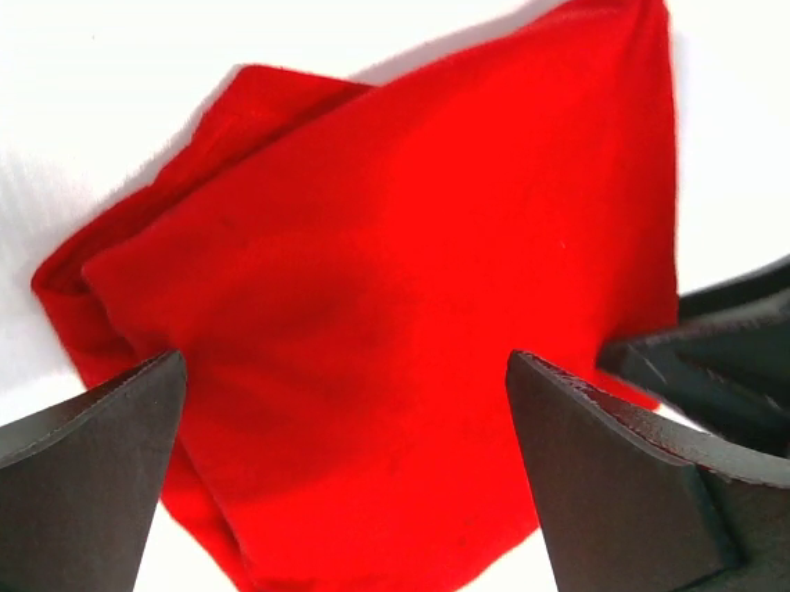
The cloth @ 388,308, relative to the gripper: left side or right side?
right
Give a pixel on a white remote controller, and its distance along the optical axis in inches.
Not in this picture.
